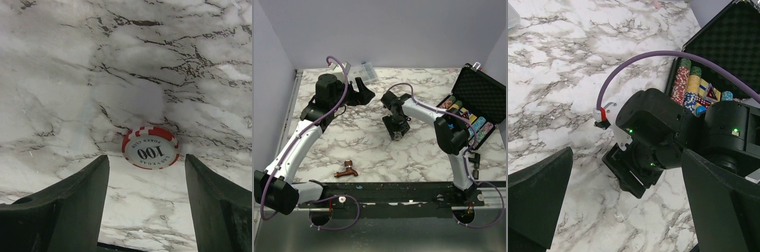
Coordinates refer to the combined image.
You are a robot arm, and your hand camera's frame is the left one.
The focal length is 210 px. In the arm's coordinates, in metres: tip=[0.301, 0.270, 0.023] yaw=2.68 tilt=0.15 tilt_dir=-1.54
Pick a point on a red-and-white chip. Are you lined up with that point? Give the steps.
Red-and-white chip: at (150, 148)
Where the gripper would land: (147, 158)
Gap right in the image ≈ 0.003 m
Gap up in the image ≈ 0.010 m
Image right, in the arm's axes = (cos(yaw), sin(yaw)) = (cos(2.68), sin(2.68)) = (-0.895, 0.445)
Image up, in the arm's axes = (-sin(yaw), cos(yaw)) = (-0.445, -0.895)
Move = gap right × image right + gap up × image up = 0.003 × (-0.895, 0.445) + 0.010 × (-0.445, -0.895) = (-0.007, -0.008) m
Goal = tip + move = (0.301, 0.270) + (-0.007, -0.008) = (0.294, 0.262) m
Distance to move = √((-0.007)² + (-0.008)²) = 0.011 m
Lined up (within 0.02 m)? 0.011 < 0.02, so yes
